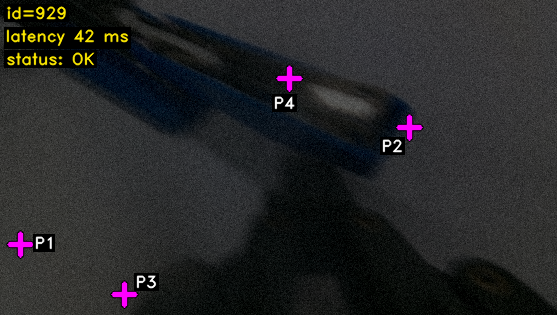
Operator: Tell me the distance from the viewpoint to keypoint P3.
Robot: 3.8 inches
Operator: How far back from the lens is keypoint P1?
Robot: 4.3 inches
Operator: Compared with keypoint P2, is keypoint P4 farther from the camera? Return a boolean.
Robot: False
